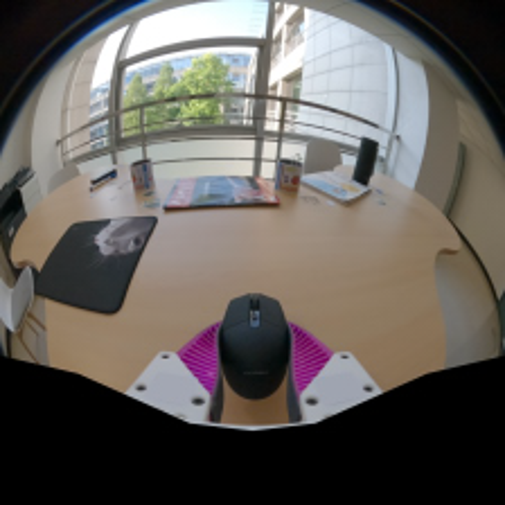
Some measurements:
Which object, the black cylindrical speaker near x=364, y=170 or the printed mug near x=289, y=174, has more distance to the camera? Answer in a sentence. Looking at the black cylindrical speaker near x=364, y=170 and the printed mug near x=289, y=174, the one further back is the black cylindrical speaker.
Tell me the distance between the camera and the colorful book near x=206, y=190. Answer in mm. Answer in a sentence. The camera depth at the colorful book near x=206, y=190 is 499 millimetres.
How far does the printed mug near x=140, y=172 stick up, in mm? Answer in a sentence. The printed mug near x=140, y=172 rises 84 millimetres from the table.
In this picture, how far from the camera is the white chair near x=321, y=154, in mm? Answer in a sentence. Along the camera's viewing axis, the white chair near x=321, y=154 is 1322 millimetres out.
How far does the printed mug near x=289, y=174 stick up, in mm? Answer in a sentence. The printed mug near x=289, y=174 rises 83 millimetres from the table.
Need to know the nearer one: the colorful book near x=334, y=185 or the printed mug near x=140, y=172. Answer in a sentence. When the colorful book near x=334, y=185 and the printed mug near x=140, y=172 are compared by distance to the camera, the closer is the printed mug.
